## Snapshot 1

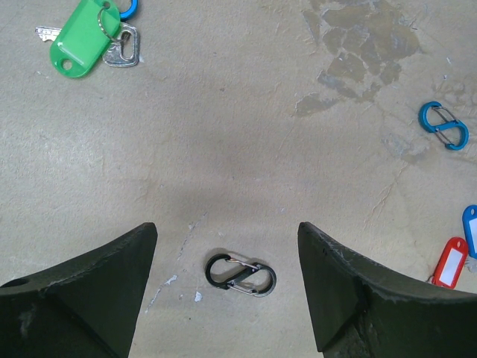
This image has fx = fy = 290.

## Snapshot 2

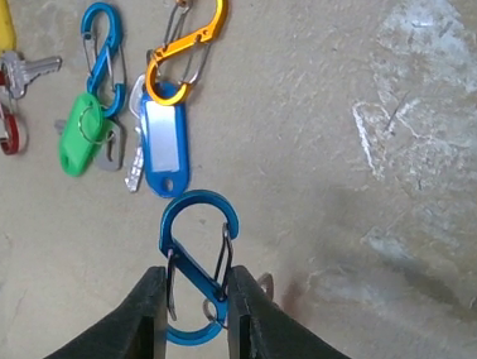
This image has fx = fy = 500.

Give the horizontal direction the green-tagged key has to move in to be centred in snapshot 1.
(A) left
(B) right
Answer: B
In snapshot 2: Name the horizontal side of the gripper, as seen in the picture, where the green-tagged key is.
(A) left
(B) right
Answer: A
